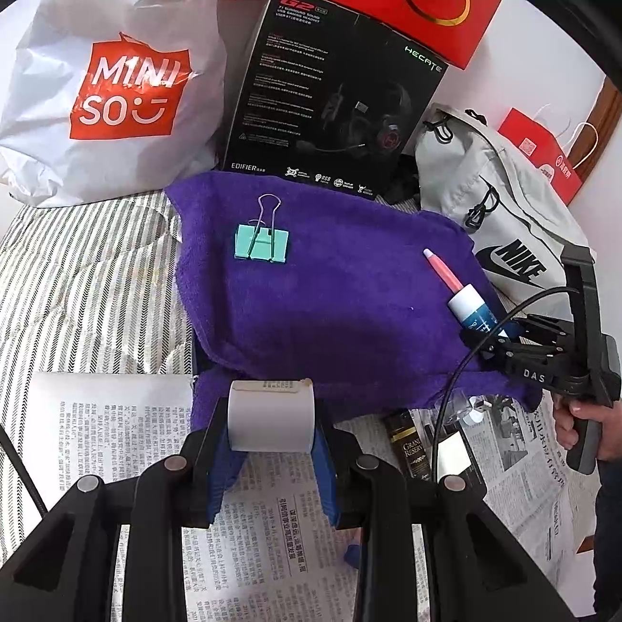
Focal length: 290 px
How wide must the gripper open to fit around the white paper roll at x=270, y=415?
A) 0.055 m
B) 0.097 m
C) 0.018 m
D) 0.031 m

D

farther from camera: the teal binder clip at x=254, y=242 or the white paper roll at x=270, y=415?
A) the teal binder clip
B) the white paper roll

A

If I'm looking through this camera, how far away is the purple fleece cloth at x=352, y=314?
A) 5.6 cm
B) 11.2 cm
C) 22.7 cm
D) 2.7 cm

C

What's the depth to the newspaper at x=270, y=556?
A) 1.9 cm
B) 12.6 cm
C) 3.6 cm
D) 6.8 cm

B

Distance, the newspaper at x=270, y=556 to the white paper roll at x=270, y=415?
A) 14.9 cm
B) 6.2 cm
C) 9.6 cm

C

